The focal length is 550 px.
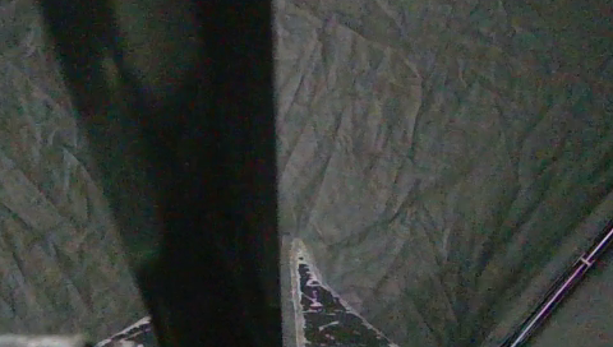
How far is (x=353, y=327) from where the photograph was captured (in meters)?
0.08

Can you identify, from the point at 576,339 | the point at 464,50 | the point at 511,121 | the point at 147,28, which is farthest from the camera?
the point at 464,50

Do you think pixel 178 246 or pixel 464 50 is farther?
pixel 464 50

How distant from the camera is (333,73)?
0.30 metres

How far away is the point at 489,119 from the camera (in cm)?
27.8

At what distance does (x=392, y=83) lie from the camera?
0.29 meters

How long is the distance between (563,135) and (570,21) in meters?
0.07

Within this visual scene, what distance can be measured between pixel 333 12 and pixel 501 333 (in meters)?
0.19

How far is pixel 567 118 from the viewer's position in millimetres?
276

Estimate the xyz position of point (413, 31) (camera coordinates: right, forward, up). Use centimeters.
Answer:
(5.8, 30.5, 7.8)

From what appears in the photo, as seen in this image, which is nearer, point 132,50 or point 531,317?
point 132,50

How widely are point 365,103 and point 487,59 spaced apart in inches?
2.75

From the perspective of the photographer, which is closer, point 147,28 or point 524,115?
point 147,28

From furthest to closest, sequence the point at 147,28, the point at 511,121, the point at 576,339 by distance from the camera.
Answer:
the point at 511,121
the point at 576,339
the point at 147,28

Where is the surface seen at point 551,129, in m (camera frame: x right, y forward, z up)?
(0.121, 0.274, 0.022)

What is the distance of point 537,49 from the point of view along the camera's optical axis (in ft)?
0.97

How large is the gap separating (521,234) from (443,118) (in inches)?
2.69

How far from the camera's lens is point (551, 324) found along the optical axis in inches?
9.42

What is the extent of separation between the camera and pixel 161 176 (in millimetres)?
53

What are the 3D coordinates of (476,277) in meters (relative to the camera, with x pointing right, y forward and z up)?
(0.076, 0.247, -0.047)

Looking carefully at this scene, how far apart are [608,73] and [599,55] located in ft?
0.04

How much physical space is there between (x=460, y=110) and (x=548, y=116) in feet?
0.14

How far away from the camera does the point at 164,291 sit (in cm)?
6.1
